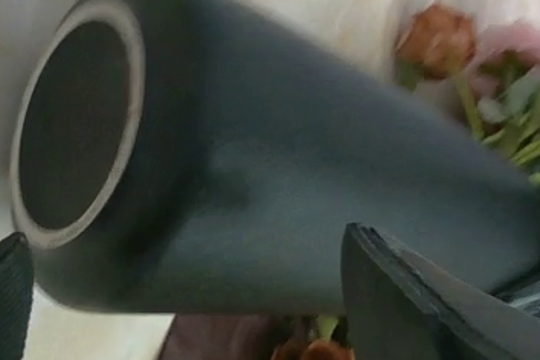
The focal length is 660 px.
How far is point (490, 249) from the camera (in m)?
0.248
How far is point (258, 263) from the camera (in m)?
0.174
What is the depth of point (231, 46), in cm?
15.8
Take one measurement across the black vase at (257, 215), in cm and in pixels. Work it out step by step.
Real size ~ 8.2 cm
Edge pixels: (205, 311), (342, 63)
Apparent size = sqrt((342 - 205)**2 + (311 - 63)**2) = 283 px
